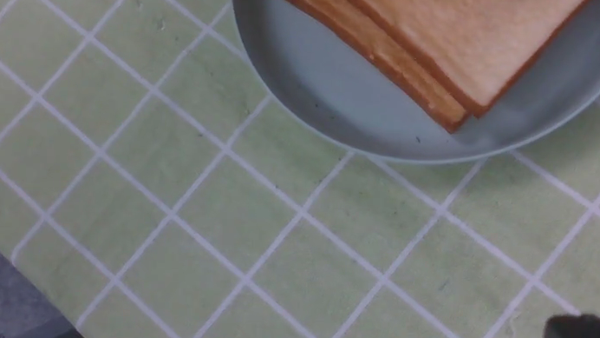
### Does the spot at [498, 167] fall at a range of less than 20 centimetres from the camera? Return a boolean.
false

### Does the spot at [375, 118] fall at a range of less than 80 centimetres from the camera? Return a boolean.
true

### Does the spot at [328, 225] fall at a range of less than 23 centimetres from the camera? Return a boolean.
false

### Does the spot at [530, 140] fall at a range of less than 20 centimetres from the camera? Return a boolean.
false

### Does the spot at [583, 85] fall at a range of less than 20 centimetres from the camera? Return a boolean.
false

### Does the spot at [153, 218] fall at a range of less than 20 centimetres from the camera? Return a boolean.
false

